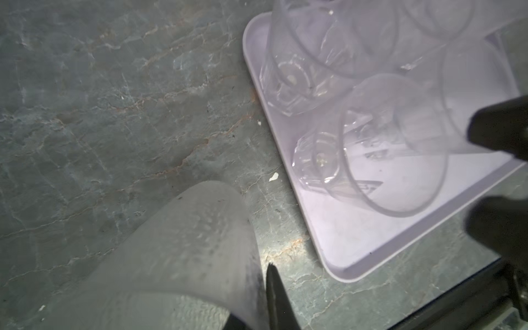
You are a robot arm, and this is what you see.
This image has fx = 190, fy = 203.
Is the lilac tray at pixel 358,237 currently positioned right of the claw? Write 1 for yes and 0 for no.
1

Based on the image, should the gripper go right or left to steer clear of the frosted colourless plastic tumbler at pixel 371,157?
left

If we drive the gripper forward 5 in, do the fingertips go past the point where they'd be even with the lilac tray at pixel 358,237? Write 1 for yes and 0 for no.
1

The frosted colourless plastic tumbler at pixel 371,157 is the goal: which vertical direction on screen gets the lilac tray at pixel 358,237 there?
up

